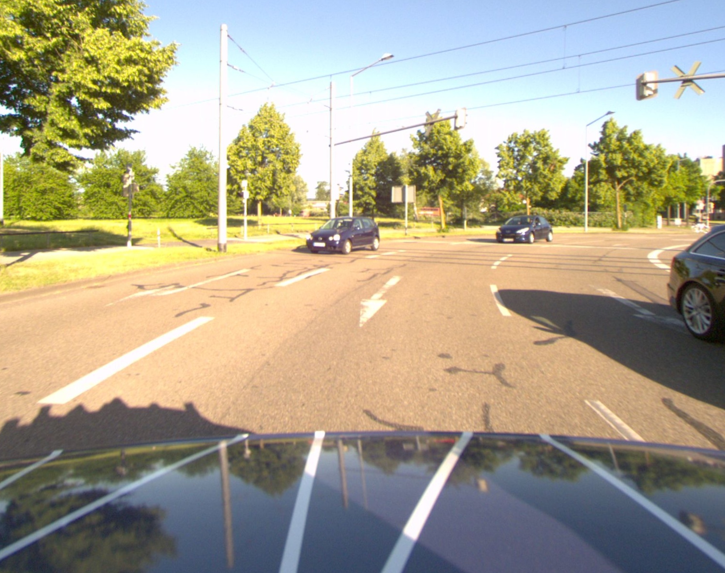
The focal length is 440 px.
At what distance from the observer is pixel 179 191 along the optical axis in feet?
172

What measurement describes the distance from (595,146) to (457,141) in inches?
783

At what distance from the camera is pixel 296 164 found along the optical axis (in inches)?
1215

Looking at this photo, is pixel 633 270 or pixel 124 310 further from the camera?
pixel 633 270

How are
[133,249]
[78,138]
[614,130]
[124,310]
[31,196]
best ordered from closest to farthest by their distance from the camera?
[124,310] → [78,138] → [133,249] → [614,130] → [31,196]

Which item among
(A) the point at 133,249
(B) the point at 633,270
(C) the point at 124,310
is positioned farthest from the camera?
(A) the point at 133,249

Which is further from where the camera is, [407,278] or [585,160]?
[585,160]

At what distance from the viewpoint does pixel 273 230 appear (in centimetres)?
3193

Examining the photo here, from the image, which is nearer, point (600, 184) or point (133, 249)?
point (133, 249)

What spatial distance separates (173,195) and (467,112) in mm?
43416

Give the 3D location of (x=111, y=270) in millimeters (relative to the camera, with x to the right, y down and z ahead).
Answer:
(-6898, -413, 11463)

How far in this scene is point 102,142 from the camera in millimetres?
11279

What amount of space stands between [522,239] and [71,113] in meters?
20.8

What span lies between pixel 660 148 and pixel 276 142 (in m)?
35.1

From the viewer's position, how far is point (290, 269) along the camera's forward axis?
12978 millimetres

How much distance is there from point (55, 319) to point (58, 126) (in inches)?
213

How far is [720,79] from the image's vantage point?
14466mm

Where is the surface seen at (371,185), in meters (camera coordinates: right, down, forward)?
(0.70, -8.85, 37.81)

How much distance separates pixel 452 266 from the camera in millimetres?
13842

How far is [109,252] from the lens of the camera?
687 inches

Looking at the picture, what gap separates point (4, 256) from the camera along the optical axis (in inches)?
585

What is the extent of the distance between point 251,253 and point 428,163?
21668 millimetres

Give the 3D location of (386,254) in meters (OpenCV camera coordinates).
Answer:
(0.90, -1.34, 17.93)
